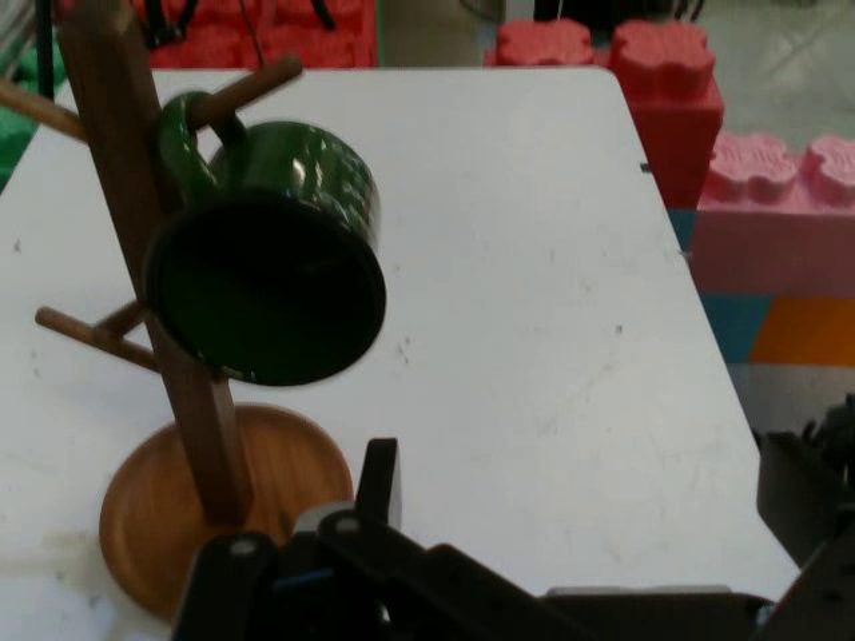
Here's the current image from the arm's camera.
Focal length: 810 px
- the green mug at (265, 283), width
Give it in meters. No need to be exact.
- Approximately 0.08 m
